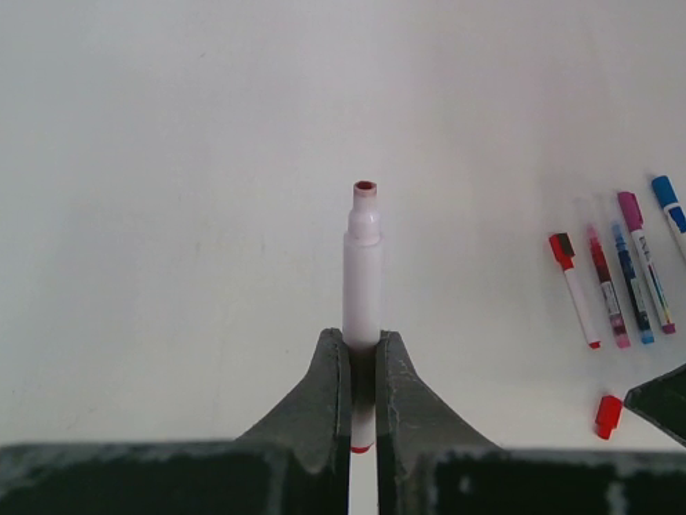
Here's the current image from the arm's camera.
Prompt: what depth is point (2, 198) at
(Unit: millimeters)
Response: 406

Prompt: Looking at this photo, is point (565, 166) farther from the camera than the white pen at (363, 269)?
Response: Yes

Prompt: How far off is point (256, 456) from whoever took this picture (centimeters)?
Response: 3.5

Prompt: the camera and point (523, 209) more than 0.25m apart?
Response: Yes

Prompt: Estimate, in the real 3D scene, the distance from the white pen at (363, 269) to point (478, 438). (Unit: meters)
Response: 0.047

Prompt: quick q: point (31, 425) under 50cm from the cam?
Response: Yes

